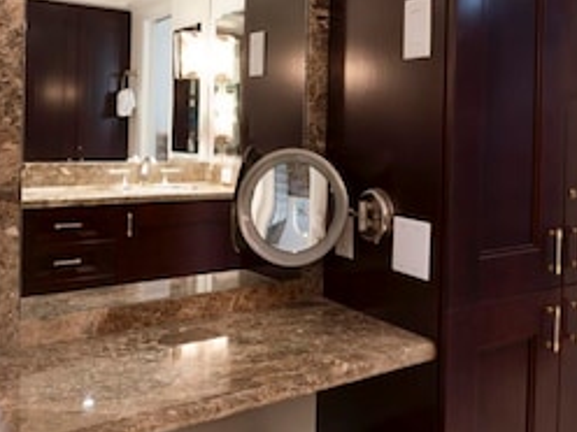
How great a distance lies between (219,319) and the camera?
5.48 feet

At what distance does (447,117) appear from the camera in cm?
131

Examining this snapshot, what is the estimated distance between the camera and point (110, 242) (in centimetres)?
161

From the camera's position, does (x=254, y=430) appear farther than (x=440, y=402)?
Yes

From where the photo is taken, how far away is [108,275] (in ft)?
5.27

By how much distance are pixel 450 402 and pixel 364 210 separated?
1.55ft

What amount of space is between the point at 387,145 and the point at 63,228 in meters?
0.70

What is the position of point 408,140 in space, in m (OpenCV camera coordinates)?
(0.27, -0.17, 1.43)

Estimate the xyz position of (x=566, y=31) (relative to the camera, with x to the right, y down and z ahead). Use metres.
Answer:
(0.68, -0.46, 1.45)

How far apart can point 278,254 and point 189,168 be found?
1.14 feet

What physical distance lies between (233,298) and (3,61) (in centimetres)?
72

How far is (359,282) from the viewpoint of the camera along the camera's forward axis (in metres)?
1.64

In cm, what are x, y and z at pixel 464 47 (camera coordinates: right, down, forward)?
(37, -36, 130)

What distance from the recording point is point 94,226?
5.18 ft

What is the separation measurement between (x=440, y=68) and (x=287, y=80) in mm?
504

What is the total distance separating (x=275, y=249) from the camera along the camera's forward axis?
1558mm

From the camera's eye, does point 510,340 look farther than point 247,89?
No

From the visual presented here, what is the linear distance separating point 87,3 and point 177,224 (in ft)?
1.78

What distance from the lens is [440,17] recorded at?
1296 mm

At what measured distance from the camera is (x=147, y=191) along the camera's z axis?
5.49ft
